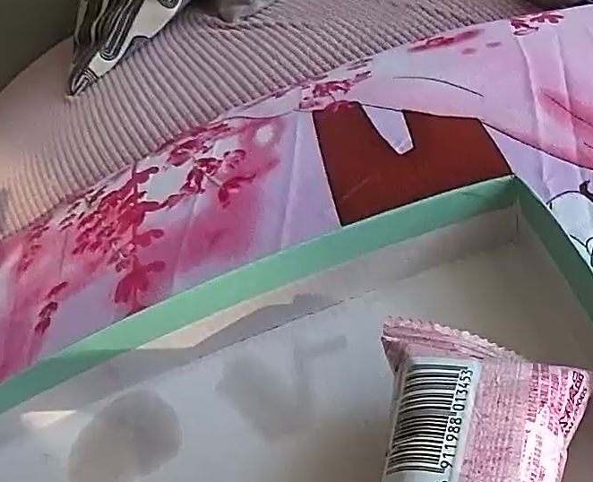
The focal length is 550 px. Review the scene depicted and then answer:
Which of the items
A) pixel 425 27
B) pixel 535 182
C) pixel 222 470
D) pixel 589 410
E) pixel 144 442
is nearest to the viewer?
pixel 589 410

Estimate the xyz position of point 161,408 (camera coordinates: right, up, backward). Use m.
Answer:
(-0.054, -0.061, -0.203)

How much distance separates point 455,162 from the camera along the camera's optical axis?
0.245 m

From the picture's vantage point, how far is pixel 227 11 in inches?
17.91

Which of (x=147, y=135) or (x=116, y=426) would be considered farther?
(x=147, y=135)

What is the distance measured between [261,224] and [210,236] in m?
0.027

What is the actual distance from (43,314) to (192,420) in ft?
0.461

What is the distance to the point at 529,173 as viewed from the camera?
22.6 cm

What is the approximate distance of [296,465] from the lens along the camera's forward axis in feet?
0.542

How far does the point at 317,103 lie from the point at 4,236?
0.910 ft

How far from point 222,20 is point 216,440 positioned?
38.4 cm

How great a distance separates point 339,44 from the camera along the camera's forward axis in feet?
1.270

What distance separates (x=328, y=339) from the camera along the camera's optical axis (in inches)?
7.68

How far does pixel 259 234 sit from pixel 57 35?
77.2cm

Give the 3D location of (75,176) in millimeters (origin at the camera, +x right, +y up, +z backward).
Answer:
(-173, 57, -407)

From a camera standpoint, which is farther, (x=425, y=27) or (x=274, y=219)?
(x=425, y=27)

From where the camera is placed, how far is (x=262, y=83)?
381 millimetres

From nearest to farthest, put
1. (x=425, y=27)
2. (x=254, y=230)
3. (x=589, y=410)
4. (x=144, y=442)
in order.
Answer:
(x=589, y=410)
(x=144, y=442)
(x=254, y=230)
(x=425, y=27)

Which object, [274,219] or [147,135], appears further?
[147,135]

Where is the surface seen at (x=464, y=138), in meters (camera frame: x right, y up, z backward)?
(0.078, 0.052, -0.255)

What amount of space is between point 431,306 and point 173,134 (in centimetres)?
25.6

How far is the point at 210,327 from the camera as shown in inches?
8.11

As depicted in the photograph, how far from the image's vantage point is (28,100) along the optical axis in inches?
22.18
